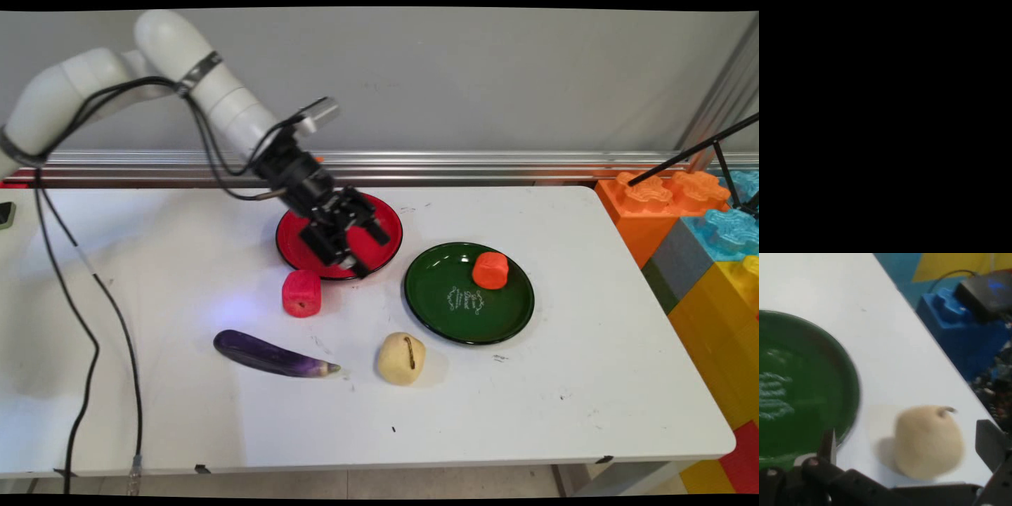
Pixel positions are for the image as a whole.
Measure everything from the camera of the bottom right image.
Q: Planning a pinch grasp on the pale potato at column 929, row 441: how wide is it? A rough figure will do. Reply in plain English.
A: Looks like 7cm.
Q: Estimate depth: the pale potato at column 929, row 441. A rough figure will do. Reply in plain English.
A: Looks like 30cm.
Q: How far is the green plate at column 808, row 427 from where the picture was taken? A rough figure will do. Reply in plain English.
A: It's roughly 36cm from the lens.
